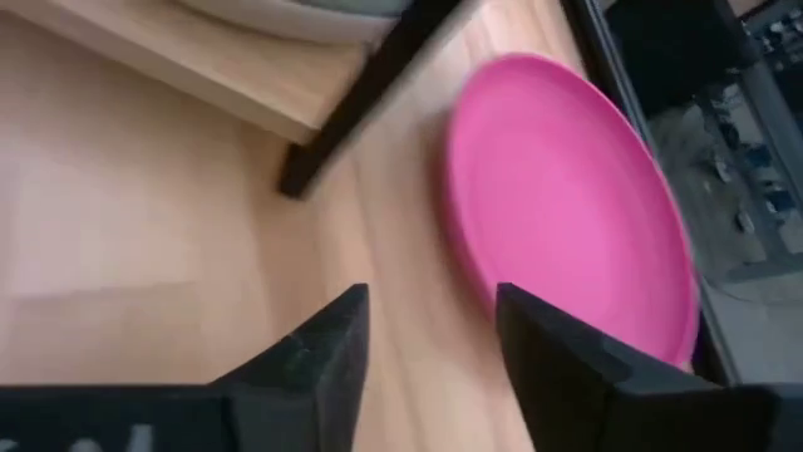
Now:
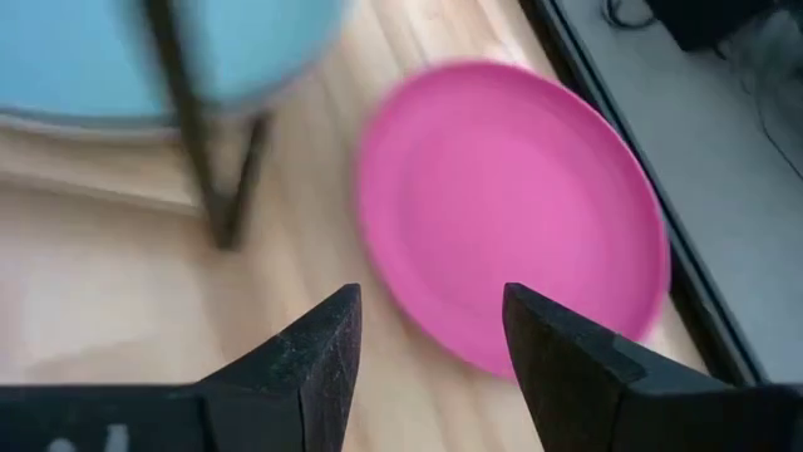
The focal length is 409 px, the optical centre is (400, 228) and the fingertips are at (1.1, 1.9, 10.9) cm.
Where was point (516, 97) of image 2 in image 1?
[565, 100]
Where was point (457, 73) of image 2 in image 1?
[524, 68]
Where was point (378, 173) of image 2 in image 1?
[454, 151]
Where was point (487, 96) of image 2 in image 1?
[541, 96]
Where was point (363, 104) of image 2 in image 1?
[442, 93]
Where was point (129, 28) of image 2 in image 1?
out of view
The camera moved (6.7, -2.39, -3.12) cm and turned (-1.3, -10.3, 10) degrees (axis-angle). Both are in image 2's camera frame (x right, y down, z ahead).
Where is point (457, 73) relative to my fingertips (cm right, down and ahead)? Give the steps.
Same point in image 1: (524, 68)
Lens distortion: small
With the camera's turn undone = (524, 68) rotated by (1.3, 10.3, -10) degrees = (577, 18)
Shift in x = 577 − 457 = 120 px
Pixels from centre = 577 − 400 = 177 px
Depth = (focal length × move right − pixels from centre × move ahead) ÷ shift = (409 × 6.7 − 177 × (-3.12)) ÷ 120 = (2740.3 − (-552.24)) ÷ 120 = 3292.54 ÷ 120 = 27.4 cm
Right of the camera = (x − centre x) × depth ÷ focal length = (457 − 400) × 27.4 ÷ 409 = 3.8 cm
Down from the camera = (y − centre y) × depth ÷ focal length = (73 − 228) × 27.4 ÷ 409 = -10.4 cm
Offset = (right, down, depth) − fingertips = (3.8, -10.4, 27.4) − (1.1, 1.9, 10.9) = (2.7, -12.3, 16.5) cm
Would closing now pinch that exact spot? no
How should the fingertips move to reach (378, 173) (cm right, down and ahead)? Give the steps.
Same point in image 1: (454, 151)
Lens distortion: small
With the camera's turn undone = (454, 151) rotated by (1.3, 10.3, -10) degrees = (516, 123)
Shift in x = 516 − 378 = 138 px
Pixels from centre = 516 − 400 = 116 px
Depth = (focal length × move right − pixels from centre × move ahead) ÷ shift = (409 × 6.7 − 116 × (-3.12)) ÷ 138 = (2740.3 − (-361.92)) ÷ 138 = 3102.22 ÷ 138 = 22.5 cm
Right of the camera = (x − centre x) × depth ÷ focal length = (378 − 400) × 22.5 ÷ 409 = -1.2 cm
Down from the camera = (y − centre y) × depth ÷ focal length = (173 − 228) × 22.5 ÷ 409 = -3.0 cm
Offset = (right, down, depth) − fingertips = (-1.2, -3.0, 22.5) − (1.1, 1.9, 10.9) = (-2.3, -4.9, 11.6) cm
Would closing now pinch that exact spot? no
